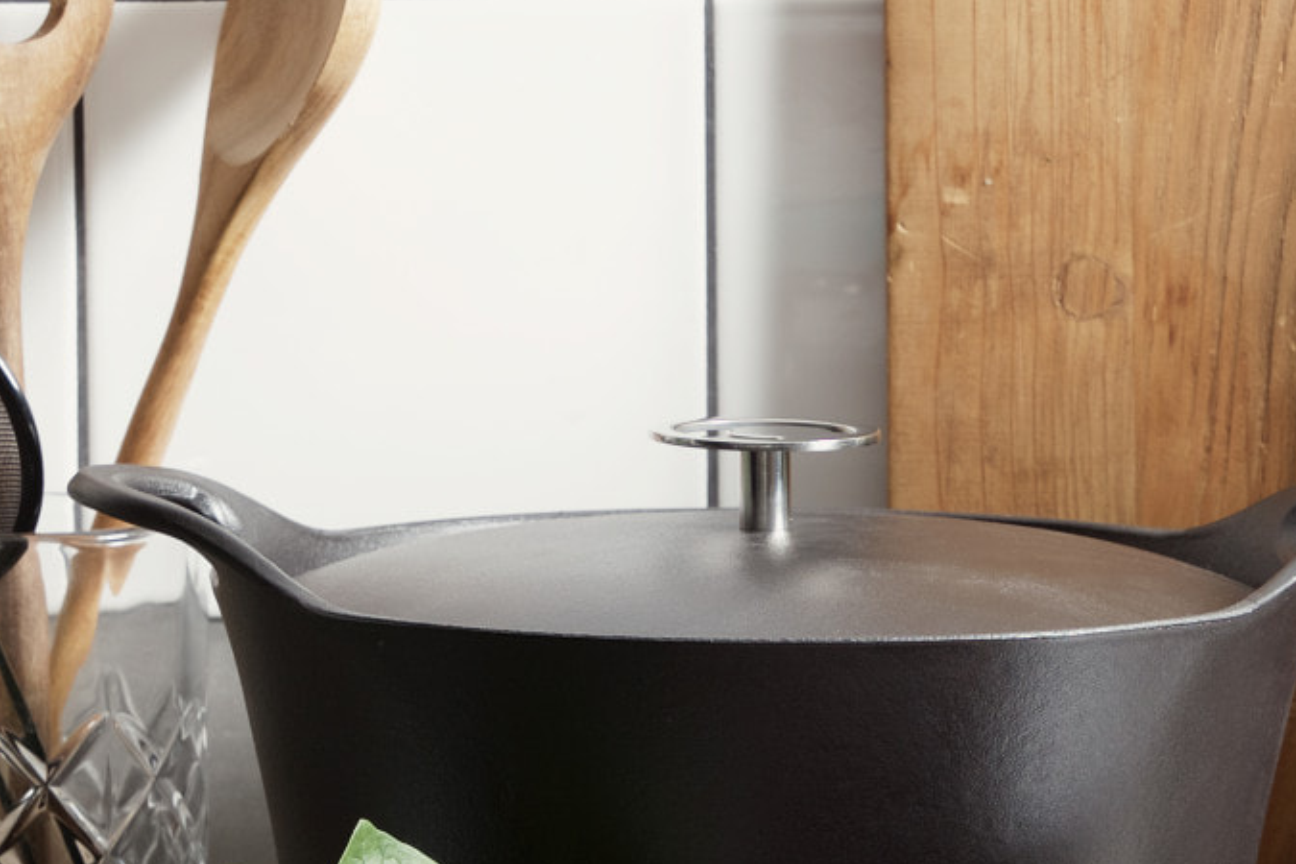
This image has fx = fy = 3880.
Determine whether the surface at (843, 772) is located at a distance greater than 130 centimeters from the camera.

no

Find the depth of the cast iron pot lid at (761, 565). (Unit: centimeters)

96

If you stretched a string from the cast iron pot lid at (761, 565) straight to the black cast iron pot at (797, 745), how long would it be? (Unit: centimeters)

7

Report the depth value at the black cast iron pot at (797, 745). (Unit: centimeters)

90

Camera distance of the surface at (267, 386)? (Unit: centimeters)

118

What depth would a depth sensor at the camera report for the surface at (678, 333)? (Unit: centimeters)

118

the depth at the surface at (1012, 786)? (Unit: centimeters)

91

